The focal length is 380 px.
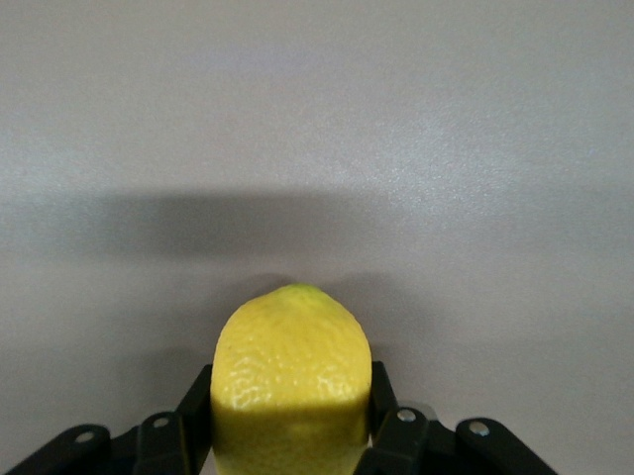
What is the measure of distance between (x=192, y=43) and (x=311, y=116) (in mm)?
61

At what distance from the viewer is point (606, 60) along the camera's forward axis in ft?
0.540

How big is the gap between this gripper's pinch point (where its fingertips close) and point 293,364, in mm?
48

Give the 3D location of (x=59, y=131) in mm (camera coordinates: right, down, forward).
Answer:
(-118, -49, 172)

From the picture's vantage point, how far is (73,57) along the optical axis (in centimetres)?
16.8

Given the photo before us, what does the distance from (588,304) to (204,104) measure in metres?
0.198

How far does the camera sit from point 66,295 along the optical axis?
0.593ft

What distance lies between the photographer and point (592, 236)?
17.3 cm

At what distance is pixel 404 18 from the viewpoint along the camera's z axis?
164mm

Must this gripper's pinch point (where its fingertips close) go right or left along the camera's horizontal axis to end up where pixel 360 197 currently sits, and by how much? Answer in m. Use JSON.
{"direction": "right", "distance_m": 0.029}

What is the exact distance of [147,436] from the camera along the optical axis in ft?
0.346

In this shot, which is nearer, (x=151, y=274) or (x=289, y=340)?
(x=289, y=340)

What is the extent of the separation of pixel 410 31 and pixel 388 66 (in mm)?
18

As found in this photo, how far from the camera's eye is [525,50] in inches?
6.48

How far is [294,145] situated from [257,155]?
1.7cm

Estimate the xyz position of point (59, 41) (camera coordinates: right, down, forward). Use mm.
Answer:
(-115, -88, 168)

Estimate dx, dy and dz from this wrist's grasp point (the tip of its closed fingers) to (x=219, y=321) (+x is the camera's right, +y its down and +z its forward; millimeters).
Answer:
(-36, -21, 17)

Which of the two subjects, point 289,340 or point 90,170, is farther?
point 90,170

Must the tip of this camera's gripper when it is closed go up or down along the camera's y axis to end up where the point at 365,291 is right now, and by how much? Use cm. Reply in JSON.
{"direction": "up", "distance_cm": 3.5}

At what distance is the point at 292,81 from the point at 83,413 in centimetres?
18.8

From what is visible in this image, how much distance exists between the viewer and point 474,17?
0.536 feet

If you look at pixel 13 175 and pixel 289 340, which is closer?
pixel 289 340

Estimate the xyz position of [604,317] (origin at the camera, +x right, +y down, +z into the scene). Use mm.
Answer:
(133, 37, 177)

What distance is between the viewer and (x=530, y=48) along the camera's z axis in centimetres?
16.4

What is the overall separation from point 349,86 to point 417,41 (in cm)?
3.5
